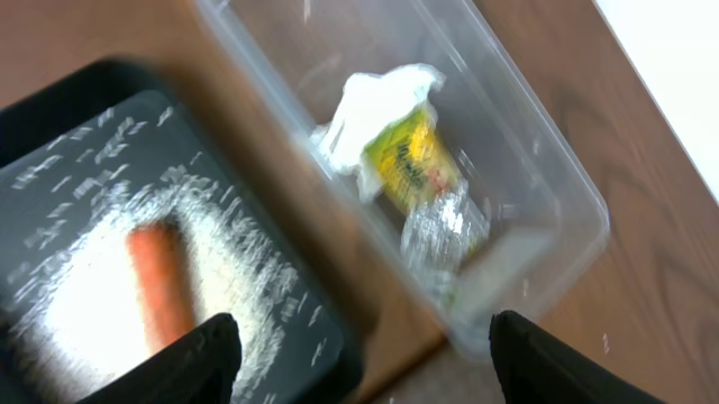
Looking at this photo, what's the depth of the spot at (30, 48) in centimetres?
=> Roughly 25.0 cm.
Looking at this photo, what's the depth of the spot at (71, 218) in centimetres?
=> Roughly 24.6 cm.
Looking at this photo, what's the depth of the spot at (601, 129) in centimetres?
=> Roughly 36.3 cm.
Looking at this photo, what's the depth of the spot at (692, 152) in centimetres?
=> Roughly 38.5 cm.
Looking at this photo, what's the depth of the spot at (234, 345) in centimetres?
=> Roughly 9.3 cm.
